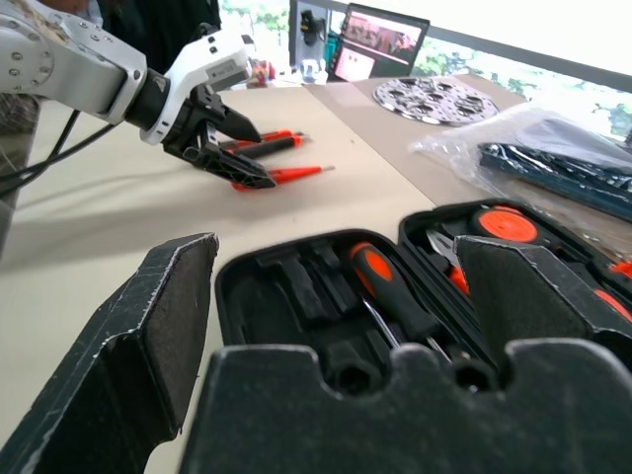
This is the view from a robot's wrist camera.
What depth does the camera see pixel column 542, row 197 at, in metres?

It's 0.394 metres away.

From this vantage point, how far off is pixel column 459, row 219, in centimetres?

34.0 centimetres from the camera.

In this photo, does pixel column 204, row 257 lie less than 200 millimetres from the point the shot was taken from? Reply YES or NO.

YES

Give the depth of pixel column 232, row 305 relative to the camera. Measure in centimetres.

It's roughly 25.4 centimetres from the lens.

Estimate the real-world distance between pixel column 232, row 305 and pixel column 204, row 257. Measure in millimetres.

It comes to 168 millimetres.

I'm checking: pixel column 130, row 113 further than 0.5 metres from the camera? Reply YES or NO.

NO

